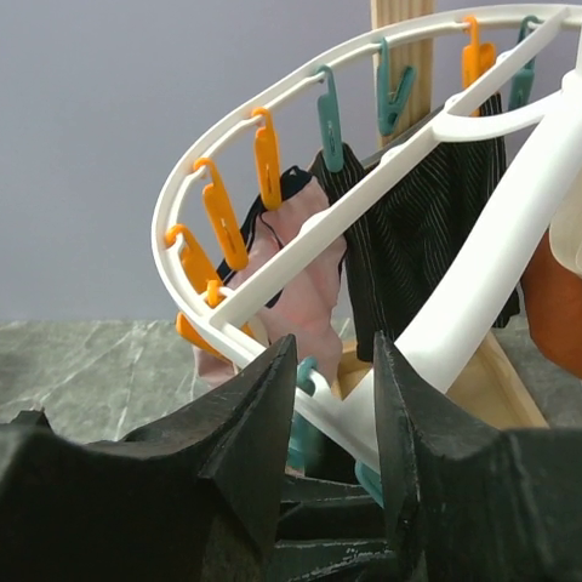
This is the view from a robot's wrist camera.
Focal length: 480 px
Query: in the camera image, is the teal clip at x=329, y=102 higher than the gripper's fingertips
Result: yes
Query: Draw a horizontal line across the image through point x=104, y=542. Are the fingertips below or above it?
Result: above
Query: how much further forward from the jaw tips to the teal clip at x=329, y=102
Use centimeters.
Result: 24.8
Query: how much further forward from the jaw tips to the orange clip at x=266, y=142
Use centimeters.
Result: 20.3
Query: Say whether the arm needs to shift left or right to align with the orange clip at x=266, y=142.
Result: left
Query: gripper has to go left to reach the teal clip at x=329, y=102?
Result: yes
